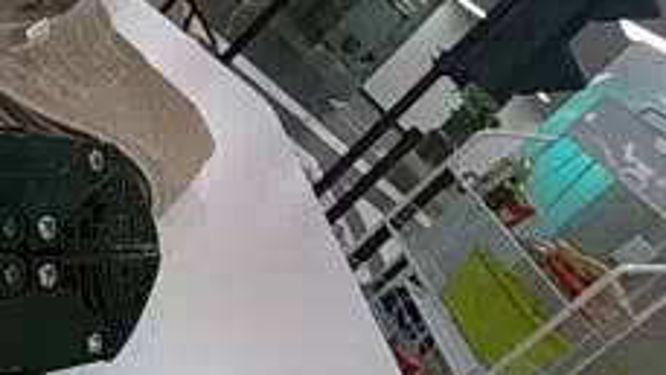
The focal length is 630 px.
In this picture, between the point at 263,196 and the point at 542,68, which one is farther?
the point at 542,68

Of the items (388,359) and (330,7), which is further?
(330,7)

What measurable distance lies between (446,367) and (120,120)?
1.823 metres

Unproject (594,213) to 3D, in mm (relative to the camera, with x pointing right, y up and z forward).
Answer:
(1027, -103, 2414)

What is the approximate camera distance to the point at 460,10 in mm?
7611

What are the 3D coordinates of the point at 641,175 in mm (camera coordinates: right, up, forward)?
(910, 34, 1816)

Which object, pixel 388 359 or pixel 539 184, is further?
pixel 539 184

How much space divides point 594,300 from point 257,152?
41.49 inches

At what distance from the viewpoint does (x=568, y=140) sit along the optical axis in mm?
2304

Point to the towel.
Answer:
(109, 77)

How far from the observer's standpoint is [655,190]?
1.763m

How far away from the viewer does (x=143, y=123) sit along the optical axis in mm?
500

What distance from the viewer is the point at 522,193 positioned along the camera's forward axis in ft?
6.582

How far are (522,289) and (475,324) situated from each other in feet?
0.590

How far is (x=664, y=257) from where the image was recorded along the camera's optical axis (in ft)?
6.938

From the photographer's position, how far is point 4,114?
403mm

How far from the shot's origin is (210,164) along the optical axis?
67.3 centimetres

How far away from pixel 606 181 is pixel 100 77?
2311mm
